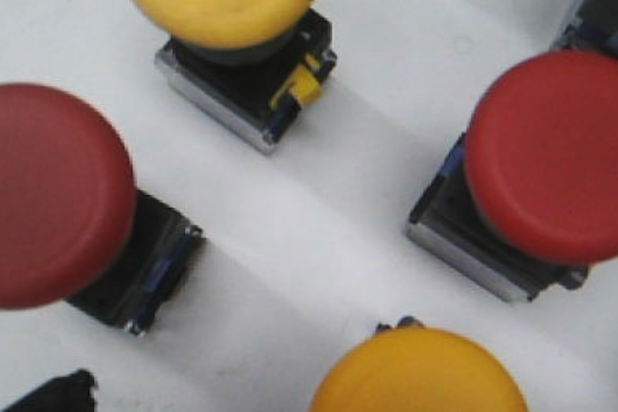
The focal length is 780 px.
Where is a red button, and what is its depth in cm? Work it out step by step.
Position in the image: (18, 190)
Edges: (15, 85), (15, 307)
Apparent size = 307 - 85 = 222 px
Real size ≈ 3.8 cm
Distance from the camera = focal length · real size / apparent size = 780 · 3.8 / 222 = 13.4 cm
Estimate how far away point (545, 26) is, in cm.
22.2
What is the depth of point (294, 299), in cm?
20.5
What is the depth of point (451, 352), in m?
0.131
